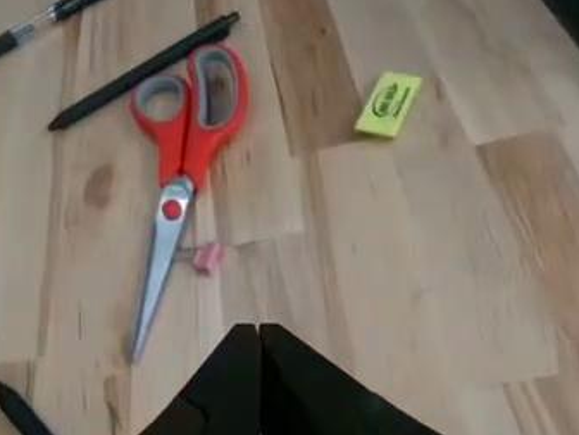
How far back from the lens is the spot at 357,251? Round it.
around 26 centimetres
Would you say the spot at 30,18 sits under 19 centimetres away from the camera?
no
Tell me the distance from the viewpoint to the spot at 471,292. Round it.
around 25 centimetres
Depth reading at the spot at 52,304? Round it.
around 27 centimetres
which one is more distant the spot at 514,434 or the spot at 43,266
the spot at 43,266
